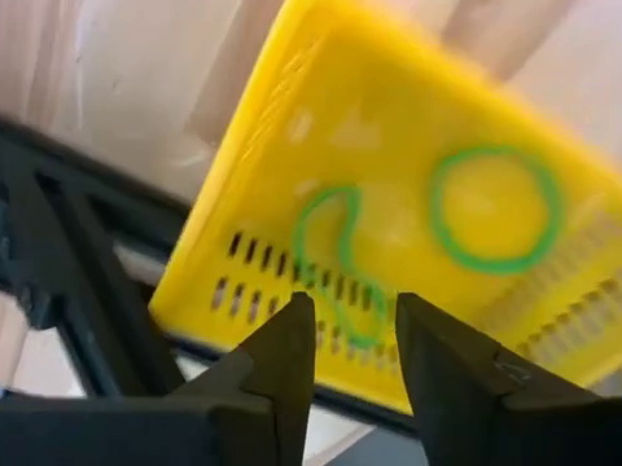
I'd like the distance from the camera to the yellow basket located at <420, 221>.
a) 18.0 centimeters
b) 75.3 centimeters
c) 36.8 centimeters
d) 8.8 centimeters
Answer: a) 18.0 centimeters
I'd like the distance from the camera to pixel <51, 44>.
a) 7.6 centimeters
b) 14.4 centimeters
Answer: b) 14.4 centimeters
I'd like the distance from the camera to pixel <404, 102>.
a) 7.2 centimeters
b) 31.4 centimeters
c) 65.6 centimeters
d) 15.0 centimeters
Answer: d) 15.0 centimeters
I'd like the distance from the camera to pixel <131, 341>.
a) 12.4 centimeters
b) 17.6 centimeters
Answer: a) 12.4 centimeters
I'd like the distance from the camera to pixel <508, 344>.
a) 18.5 centimeters
b) 35.5 centimeters
c) 68.4 centimeters
Answer: a) 18.5 centimeters
I'd like the distance from the camera to pixel <204, 282>.
a) 7.6 centimeters
b) 15.6 centimeters
Answer: b) 15.6 centimeters
